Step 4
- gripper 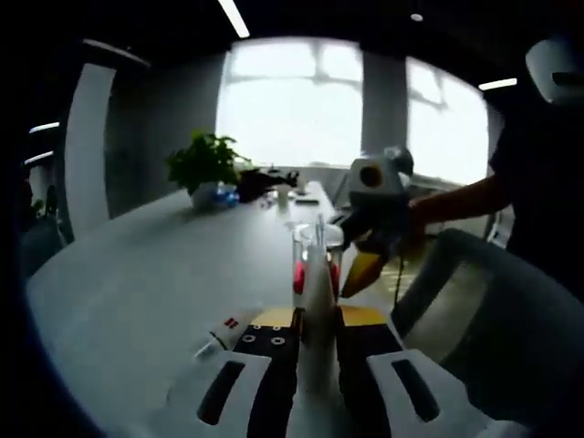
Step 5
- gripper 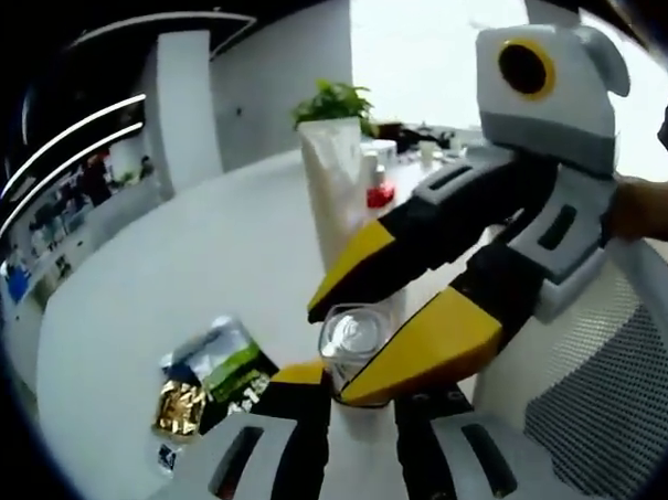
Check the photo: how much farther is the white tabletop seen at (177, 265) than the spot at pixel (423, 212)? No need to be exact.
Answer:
Looks like 11 in.
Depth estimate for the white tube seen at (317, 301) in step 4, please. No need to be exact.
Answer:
Roughly 4 in.
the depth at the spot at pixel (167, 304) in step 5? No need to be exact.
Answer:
Looks like 11 in.
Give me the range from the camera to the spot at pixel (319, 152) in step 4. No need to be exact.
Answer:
Its depth is about 81 in.
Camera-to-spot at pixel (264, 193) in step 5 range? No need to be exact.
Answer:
I'd say 26 in.
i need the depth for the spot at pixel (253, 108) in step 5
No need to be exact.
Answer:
95 in.
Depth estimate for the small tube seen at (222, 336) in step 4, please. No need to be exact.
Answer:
7 in from the camera.
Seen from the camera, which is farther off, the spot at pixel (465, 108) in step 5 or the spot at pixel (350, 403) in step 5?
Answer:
The spot at pixel (465, 108) in step 5 is the more distant one.
